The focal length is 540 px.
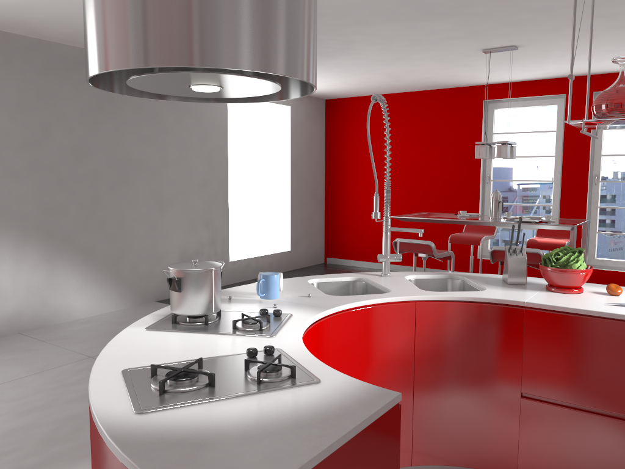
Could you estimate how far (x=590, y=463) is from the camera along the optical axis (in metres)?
2.18

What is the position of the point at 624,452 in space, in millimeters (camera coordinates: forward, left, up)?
(2107, -1213, -847)

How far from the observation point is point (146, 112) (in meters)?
5.79

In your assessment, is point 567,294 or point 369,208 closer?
point 567,294

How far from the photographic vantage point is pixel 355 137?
27.1 feet

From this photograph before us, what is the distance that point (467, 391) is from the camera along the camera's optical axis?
2410mm

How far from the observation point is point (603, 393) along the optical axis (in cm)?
213

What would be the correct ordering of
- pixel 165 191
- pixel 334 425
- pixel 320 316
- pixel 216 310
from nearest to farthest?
pixel 334 425, pixel 216 310, pixel 320 316, pixel 165 191

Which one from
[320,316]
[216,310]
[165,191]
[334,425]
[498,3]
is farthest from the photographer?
[165,191]

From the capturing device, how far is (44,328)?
16.3 ft

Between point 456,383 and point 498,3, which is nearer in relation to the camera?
point 456,383

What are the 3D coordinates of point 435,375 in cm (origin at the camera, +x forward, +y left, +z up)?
(242, -55, -63)

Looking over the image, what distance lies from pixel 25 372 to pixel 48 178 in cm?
189

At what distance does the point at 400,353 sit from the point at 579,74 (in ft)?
17.8

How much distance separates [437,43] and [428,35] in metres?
0.33

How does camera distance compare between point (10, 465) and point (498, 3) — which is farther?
point (498, 3)

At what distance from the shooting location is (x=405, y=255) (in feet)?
26.1

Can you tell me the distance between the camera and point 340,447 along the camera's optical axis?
1089 mm

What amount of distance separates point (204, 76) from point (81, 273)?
443 cm

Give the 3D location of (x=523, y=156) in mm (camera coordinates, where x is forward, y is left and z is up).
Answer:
(7012, -2732, 1016)

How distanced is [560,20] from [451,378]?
3162 millimetres

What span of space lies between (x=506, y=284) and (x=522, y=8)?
2321mm

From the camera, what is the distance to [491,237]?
6119 mm
